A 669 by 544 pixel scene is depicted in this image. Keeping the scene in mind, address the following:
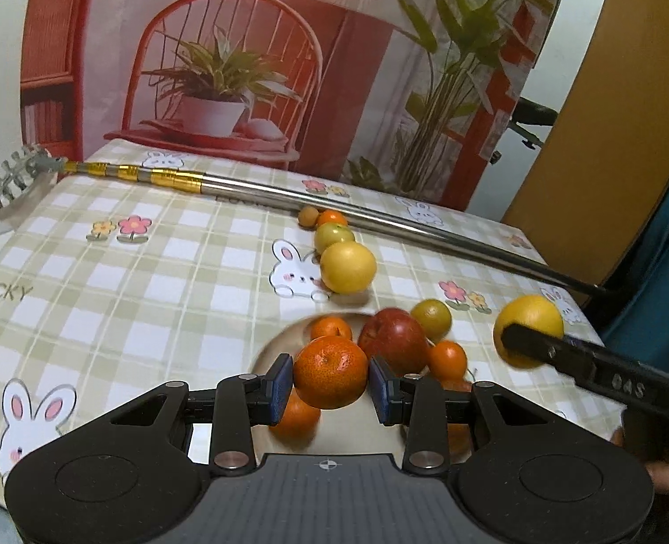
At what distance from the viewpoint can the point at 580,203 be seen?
1.930ft

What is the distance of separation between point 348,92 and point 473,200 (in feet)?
2.332

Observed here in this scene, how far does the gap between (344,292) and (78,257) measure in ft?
0.957

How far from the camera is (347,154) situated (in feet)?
2.507

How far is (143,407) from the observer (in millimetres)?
77

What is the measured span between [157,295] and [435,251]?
392mm

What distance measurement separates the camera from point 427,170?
812mm

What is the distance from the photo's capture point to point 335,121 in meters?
0.702

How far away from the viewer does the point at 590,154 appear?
0.538m

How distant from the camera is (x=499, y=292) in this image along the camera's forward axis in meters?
0.464

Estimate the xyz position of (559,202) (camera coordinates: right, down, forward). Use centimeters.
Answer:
(52.9, -16.6, 63.2)

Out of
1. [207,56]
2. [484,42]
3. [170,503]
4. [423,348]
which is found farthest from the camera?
[484,42]

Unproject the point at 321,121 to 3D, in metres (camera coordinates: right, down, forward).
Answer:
(-0.028, -0.342, 0.697)

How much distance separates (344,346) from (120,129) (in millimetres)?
763

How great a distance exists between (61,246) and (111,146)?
1.010 feet

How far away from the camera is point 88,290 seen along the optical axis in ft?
0.817

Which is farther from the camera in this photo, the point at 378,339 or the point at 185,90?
the point at 185,90

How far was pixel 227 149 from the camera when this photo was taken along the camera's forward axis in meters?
0.693

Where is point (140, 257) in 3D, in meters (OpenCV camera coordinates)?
(-0.204, -0.016, 0.303)

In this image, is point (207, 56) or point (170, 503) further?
point (207, 56)

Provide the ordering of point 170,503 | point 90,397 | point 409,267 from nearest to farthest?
point 170,503 < point 90,397 < point 409,267

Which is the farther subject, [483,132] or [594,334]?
[483,132]

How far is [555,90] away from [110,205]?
1.464 metres
